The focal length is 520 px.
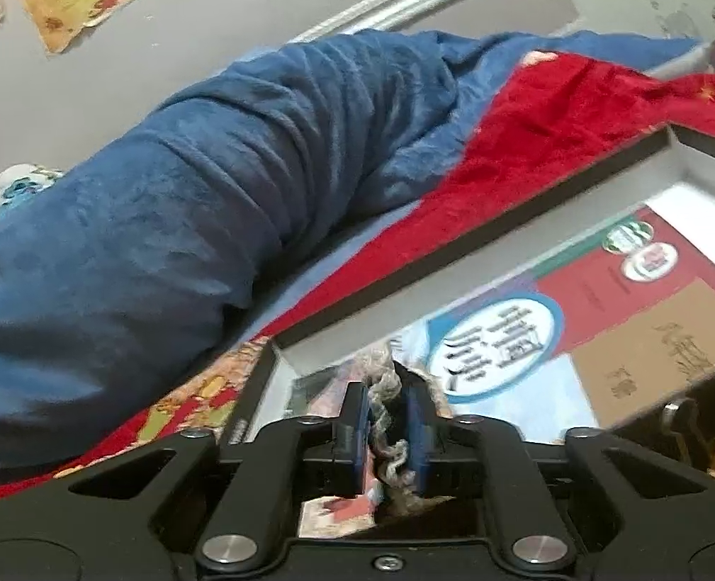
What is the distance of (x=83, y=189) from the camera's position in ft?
1.745

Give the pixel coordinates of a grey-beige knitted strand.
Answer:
(381, 390)

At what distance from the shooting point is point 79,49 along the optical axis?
1.016 metres

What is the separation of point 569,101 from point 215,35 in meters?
0.844

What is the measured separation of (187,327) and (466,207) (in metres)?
0.340

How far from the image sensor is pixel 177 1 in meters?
1.025

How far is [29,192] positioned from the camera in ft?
2.631

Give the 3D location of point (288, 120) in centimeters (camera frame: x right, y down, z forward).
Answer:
(-8.9, -21.2, 63.7)

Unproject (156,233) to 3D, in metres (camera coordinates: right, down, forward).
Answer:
(-0.221, -0.061, 0.549)

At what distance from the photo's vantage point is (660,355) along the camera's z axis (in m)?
0.192

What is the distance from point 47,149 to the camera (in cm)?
105.9

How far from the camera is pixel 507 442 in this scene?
0.291 feet

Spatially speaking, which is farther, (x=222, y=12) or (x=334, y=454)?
(x=222, y=12)

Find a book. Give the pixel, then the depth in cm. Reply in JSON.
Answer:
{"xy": [504, 346], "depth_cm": 27.0}

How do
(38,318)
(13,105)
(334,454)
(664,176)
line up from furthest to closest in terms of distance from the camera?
1. (13,105)
2. (38,318)
3. (664,176)
4. (334,454)

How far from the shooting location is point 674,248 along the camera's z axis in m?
0.242

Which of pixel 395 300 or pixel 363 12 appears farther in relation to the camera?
pixel 363 12

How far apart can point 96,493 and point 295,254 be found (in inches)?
26.05

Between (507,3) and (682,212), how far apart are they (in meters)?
1.079
